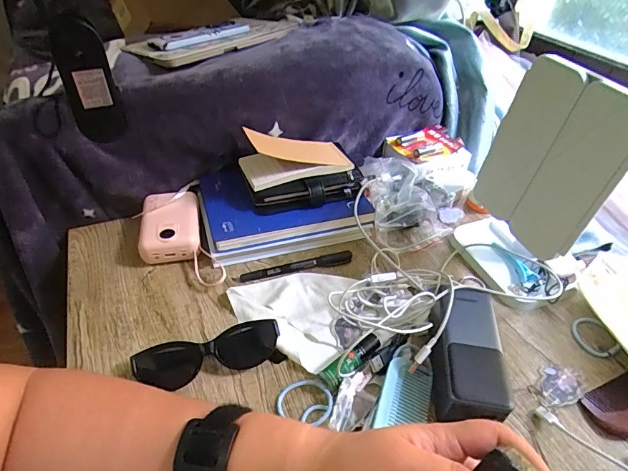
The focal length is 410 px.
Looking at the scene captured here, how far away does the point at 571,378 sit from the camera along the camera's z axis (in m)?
0.401

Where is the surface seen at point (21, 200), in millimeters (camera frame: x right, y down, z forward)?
(-349, -42, 491)

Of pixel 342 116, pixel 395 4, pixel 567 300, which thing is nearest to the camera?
pixel 567 300

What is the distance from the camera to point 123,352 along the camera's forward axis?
15.97 inches

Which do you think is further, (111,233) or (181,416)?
(111,233)

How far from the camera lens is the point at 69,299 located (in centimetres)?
44.8

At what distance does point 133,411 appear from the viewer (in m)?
0.285

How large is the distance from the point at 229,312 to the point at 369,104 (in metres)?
0.371

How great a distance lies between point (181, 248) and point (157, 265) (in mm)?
41

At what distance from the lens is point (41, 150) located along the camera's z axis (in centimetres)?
46.9

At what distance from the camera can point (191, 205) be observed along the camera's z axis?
52.5 centimetres

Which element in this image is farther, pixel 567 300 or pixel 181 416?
pixel 567 300

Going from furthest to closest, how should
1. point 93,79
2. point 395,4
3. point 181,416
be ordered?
point 395,4 > point 93,79 > point 181,416

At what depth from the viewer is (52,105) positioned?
45.6 cm

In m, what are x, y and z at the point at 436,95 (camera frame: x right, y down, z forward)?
(0.201, -0.229, 0.673)

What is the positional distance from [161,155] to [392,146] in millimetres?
357

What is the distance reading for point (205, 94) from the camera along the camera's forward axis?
1.662 feet

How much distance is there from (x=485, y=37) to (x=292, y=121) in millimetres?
858

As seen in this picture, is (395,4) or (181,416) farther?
(395,4)

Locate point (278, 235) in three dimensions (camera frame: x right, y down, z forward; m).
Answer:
(-0.043, 0.000, 0.505)

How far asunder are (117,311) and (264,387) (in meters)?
0.186

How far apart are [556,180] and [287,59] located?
1.147 ft

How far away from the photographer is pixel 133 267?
493 mm
